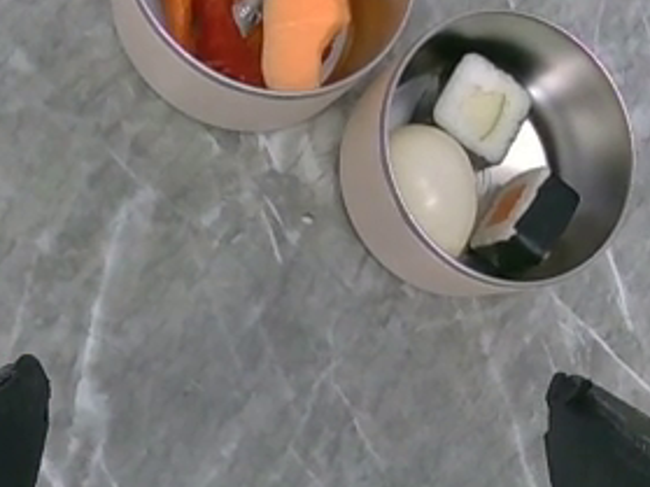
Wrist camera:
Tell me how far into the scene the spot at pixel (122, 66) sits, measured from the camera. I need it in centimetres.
39.1
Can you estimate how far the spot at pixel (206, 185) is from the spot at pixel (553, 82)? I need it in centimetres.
16.1
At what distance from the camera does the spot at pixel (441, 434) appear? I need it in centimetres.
41.3
